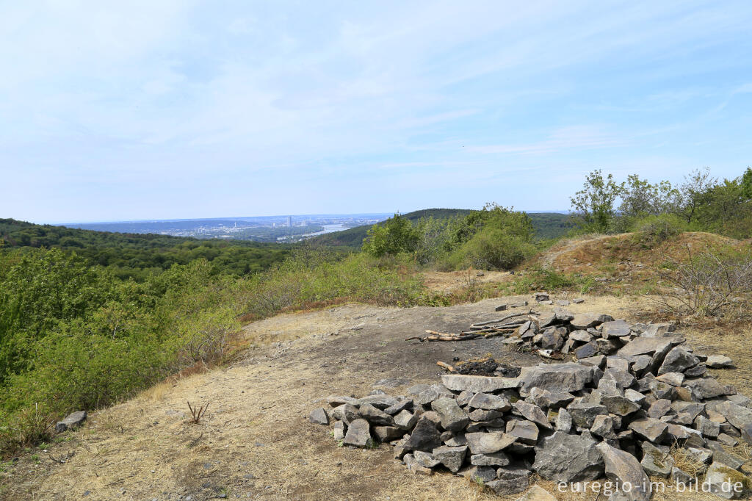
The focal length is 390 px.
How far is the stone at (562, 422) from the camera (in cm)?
449.6
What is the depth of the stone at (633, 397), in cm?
495.7
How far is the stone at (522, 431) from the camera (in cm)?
439.1
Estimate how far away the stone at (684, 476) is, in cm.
387.7
